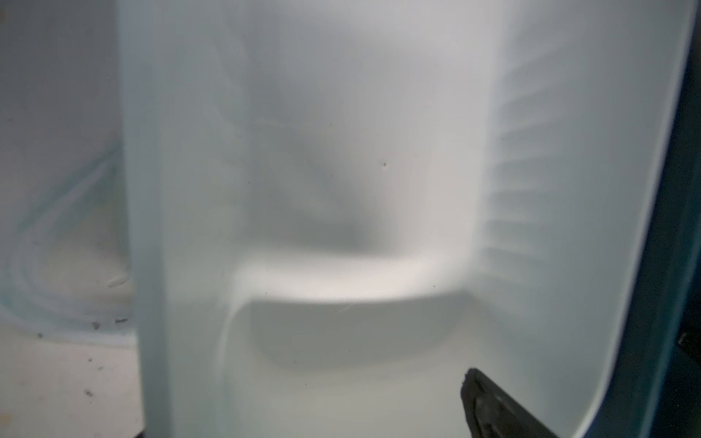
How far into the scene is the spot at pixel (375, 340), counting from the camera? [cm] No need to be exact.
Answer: Roughly 14 cm
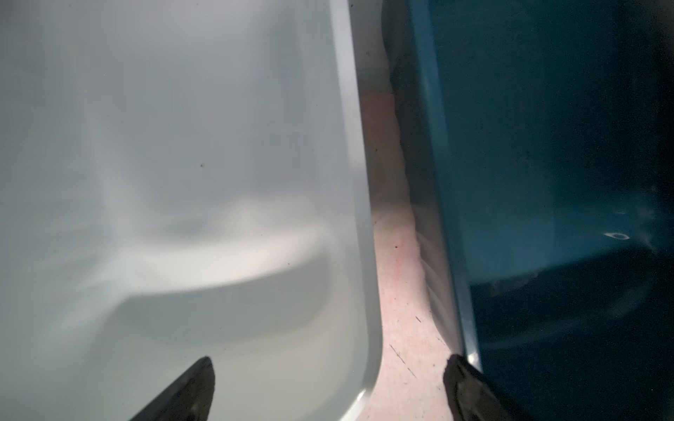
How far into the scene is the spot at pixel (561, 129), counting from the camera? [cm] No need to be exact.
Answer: Roughly 14 cm
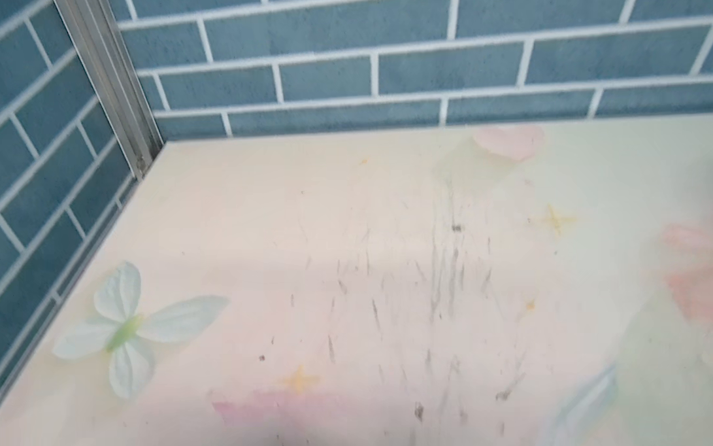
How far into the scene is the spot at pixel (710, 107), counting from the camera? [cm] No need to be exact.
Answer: Roughly 43 cm
